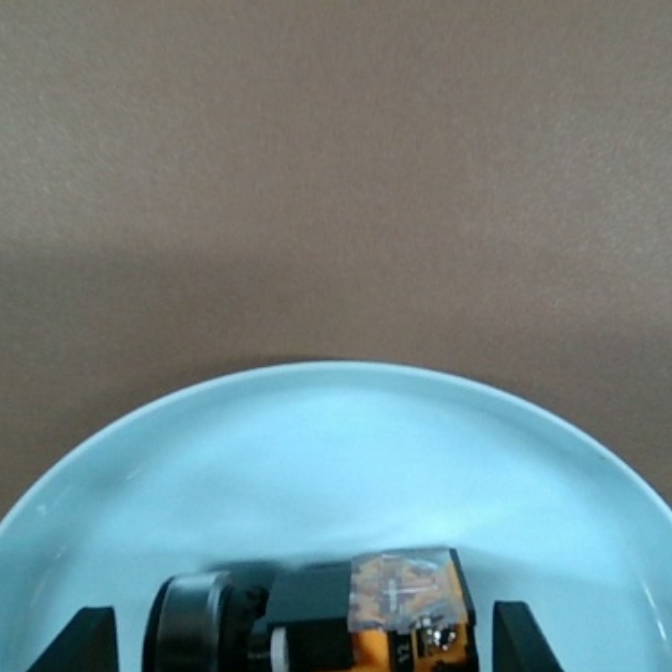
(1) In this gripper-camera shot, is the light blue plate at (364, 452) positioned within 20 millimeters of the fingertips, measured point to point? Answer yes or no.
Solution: no
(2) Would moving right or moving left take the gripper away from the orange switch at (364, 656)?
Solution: left
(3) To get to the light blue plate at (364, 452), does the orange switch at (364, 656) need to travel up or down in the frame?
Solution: up
